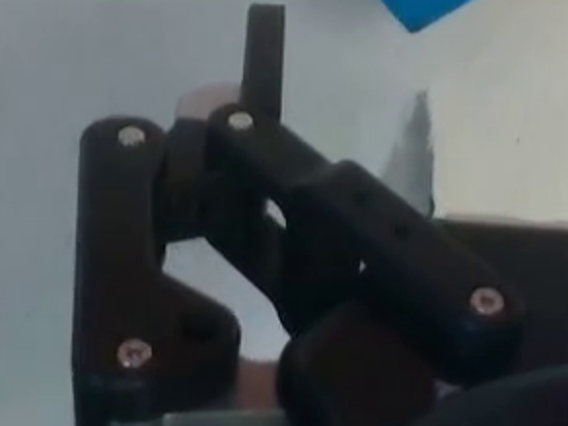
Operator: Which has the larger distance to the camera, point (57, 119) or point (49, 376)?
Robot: point (49, 376)
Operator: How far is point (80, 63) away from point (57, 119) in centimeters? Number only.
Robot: 2.8
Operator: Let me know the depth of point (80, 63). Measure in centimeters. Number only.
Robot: 41.5
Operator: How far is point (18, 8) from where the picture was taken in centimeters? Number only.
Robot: 40.2
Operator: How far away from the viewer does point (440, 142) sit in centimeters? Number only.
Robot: 42.9
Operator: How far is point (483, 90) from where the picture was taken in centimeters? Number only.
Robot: 41.4
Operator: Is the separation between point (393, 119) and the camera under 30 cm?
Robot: No.
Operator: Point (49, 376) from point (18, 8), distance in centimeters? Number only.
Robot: 19.0
